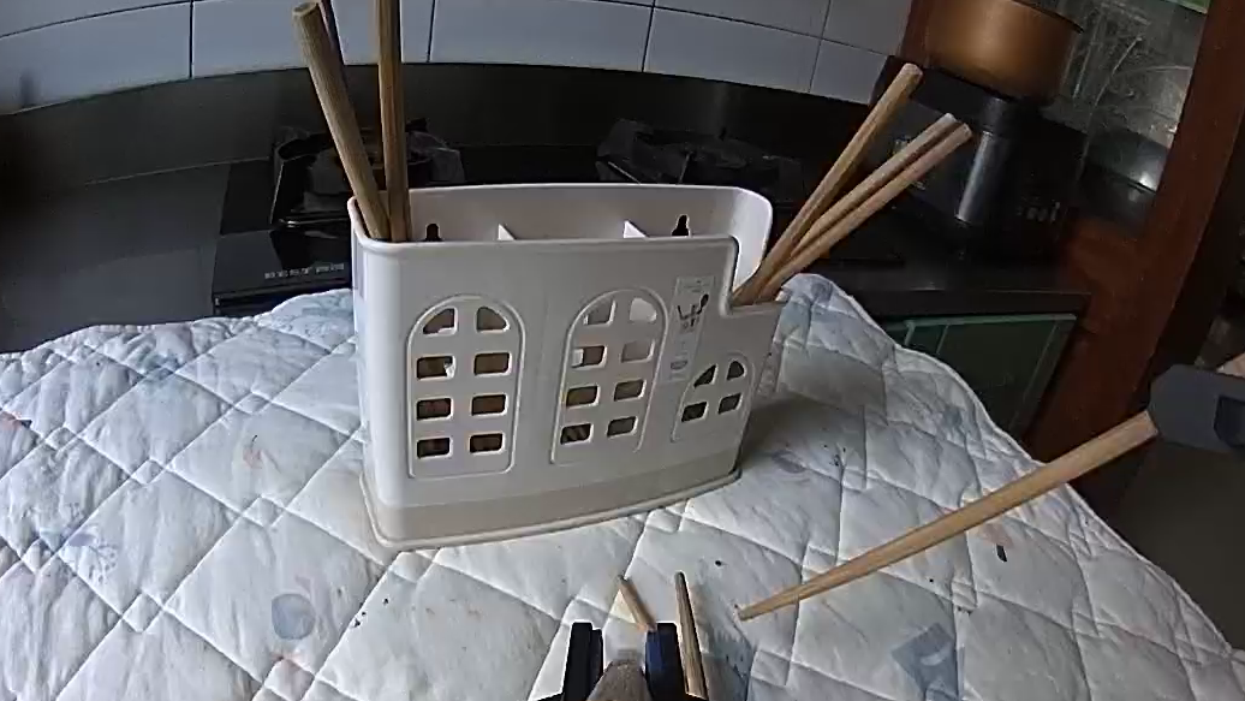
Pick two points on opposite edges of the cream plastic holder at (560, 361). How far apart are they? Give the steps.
Physical size ~ 15.8 cm
Opposite edges: (559, 185), (577, 523)
Size in pixels = sqrt((577 - 559)**2 + (523 - 185)**2) = 338 px
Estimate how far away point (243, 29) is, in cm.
75.2
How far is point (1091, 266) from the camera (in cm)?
96.2
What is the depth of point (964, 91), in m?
0.828
